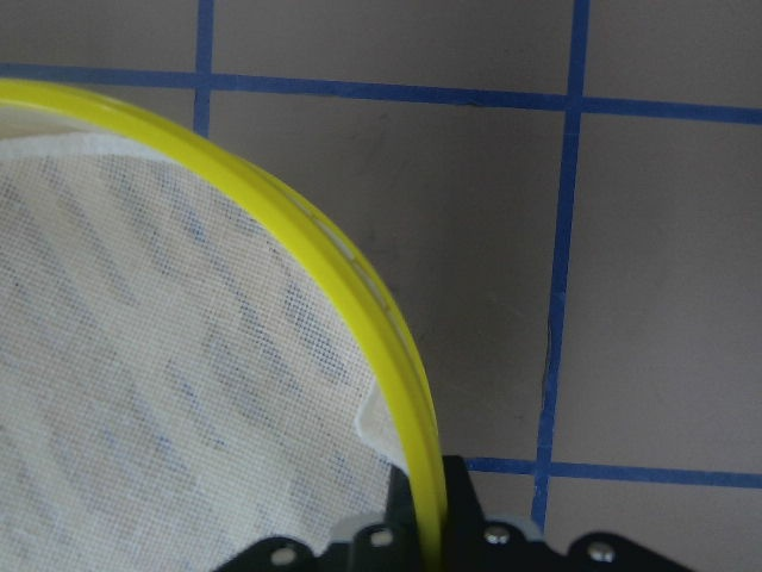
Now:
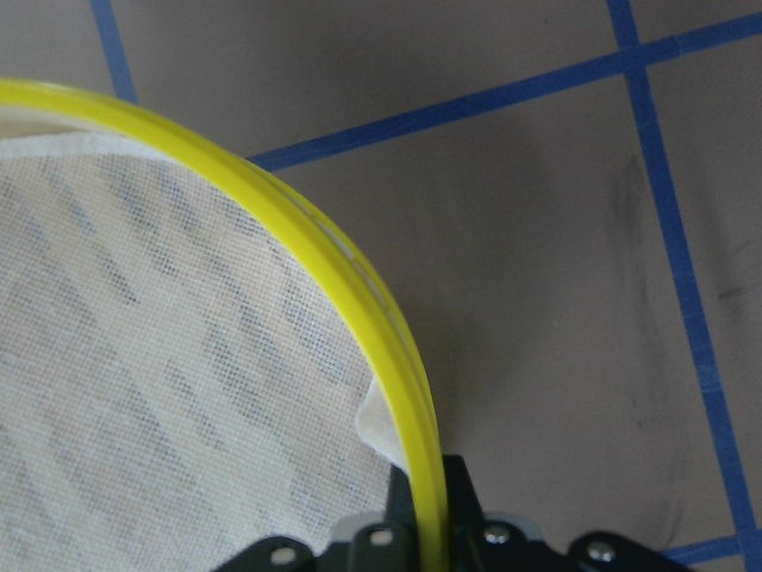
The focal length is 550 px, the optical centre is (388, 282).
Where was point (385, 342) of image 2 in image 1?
moved
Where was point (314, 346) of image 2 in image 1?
moved
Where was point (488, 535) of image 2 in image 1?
on the gripper
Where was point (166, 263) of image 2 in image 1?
moved
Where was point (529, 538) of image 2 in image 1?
on the gripper
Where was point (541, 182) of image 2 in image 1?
hidden
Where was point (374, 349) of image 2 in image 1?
moved
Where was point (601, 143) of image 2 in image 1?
hidden
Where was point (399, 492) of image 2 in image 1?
on the gripper
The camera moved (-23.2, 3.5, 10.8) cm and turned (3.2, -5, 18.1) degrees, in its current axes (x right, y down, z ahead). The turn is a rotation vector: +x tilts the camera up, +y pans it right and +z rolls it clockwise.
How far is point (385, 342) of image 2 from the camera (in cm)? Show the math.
In image 1: it moved, so can't triangulate
Depth by eye ≈ 11.6 cm
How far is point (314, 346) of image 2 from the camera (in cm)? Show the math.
In image 1: it moved, so can't triangulate
Depth by eye ≈ 15.3 cm
